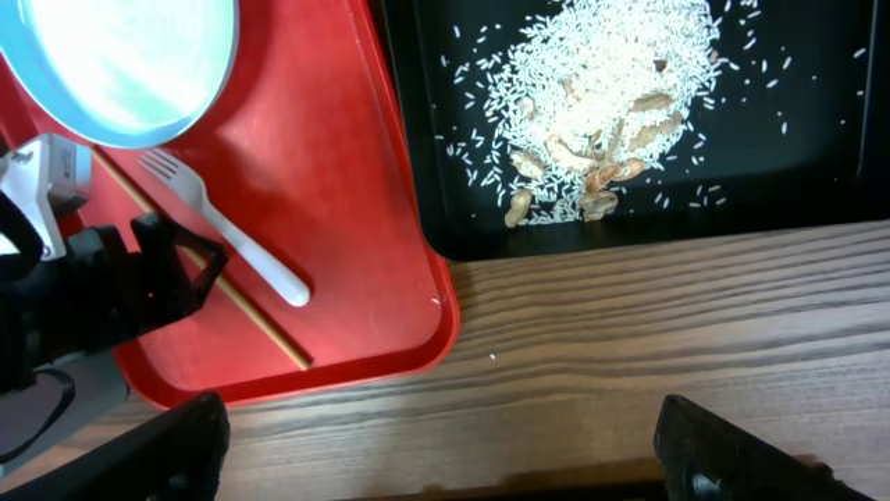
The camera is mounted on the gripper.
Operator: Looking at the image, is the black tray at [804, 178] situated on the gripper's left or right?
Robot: Right, as far as I can tell.
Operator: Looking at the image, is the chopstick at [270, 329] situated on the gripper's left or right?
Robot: Left, as far as I can tell.
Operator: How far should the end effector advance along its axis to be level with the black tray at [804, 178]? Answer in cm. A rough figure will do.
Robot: Close to 19 cm.
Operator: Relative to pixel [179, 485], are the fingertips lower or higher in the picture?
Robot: The fingertips are higher in the picture.
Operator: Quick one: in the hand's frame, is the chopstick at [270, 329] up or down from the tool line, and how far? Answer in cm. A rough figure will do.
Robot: The gripper should go 13 cm down.
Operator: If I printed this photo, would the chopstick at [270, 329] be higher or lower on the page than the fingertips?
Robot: The chopstick at [270, 329] is higher in the photo.
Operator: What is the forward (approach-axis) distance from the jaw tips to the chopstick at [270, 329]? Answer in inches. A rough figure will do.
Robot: About 9 in, forward only.
